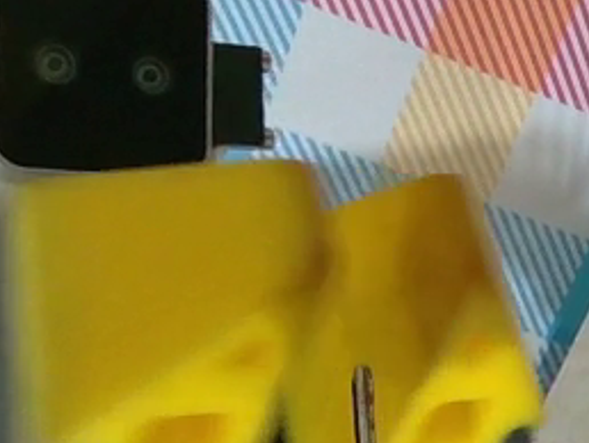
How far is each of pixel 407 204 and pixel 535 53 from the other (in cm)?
53.0

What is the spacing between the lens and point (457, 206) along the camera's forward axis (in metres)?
0.118

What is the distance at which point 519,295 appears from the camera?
0.679 metres

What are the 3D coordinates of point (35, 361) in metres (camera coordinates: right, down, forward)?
(-0.024, 0.013, 0.087)

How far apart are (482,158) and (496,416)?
54.7 centimetres

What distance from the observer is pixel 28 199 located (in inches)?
3.67

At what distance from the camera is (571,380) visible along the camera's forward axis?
587mm

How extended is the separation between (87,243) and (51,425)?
18mm

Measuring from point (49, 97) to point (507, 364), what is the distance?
0.104m

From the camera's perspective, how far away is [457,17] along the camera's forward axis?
61.6cm

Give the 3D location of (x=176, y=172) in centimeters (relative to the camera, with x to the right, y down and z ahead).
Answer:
(-1.1, -0.5, 9.0)

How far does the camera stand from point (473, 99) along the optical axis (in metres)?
0.633

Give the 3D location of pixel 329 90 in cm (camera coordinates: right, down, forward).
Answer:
(2.6, -9.2, 63.4)

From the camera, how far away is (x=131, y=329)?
0.086m

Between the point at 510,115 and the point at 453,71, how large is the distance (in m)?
0.052

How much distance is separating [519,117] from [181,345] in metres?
0.585

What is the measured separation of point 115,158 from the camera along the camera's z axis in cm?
17.7

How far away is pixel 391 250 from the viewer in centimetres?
13.0
